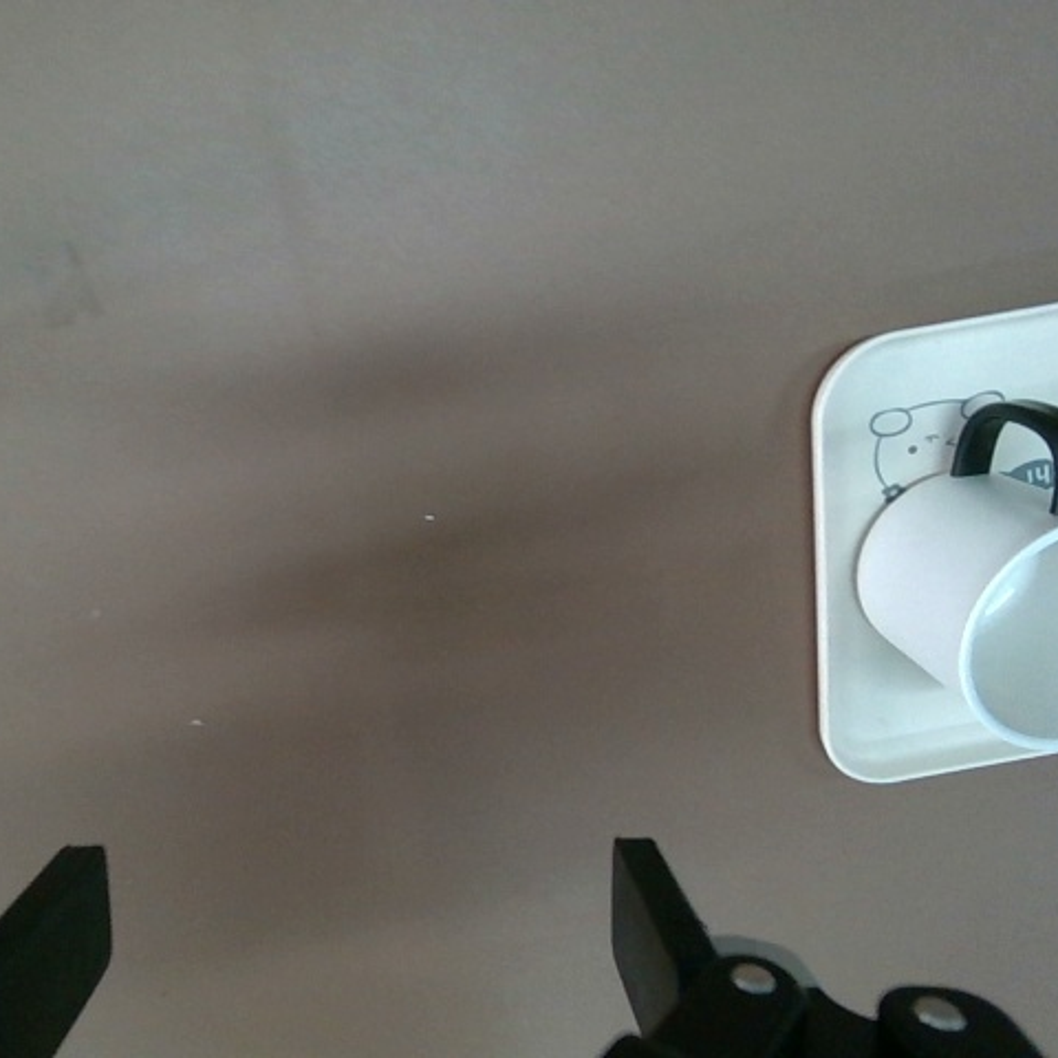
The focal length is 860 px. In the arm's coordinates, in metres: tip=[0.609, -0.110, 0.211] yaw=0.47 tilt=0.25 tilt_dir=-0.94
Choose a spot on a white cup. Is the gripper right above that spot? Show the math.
White cup: pixel (988, 585)
Going straight down, the gripper lands at: (373, 516)
Error right in the picture ≈ 0.220 m
Error up in the picture ≈ -0.008 m
Picture right, in the arm's axes = (cos(yaw), sin(yaw)) = (cos(0.47), sin(0.47)) = (0.892, 0.453)
Picture up, in the arm's axes = (-sin(yaw), cos(yaw)) = (-0.453, 0.892)
Move = error right × picture right + error up × picture up = 0.220 × (0.892, 0.453) + (-0.008) × (-0.453, 0.892) = (0.200, 0.093) m
Goal = tip + move = (0.609, -0.110) + (0.200, 0.093) = (0.809, -0.017) m
Distance to move = √(0.200² + 0.093²) = 0.221 m
Lined up (within 0.02 m)? 0.221 ≥ 0.02, so no
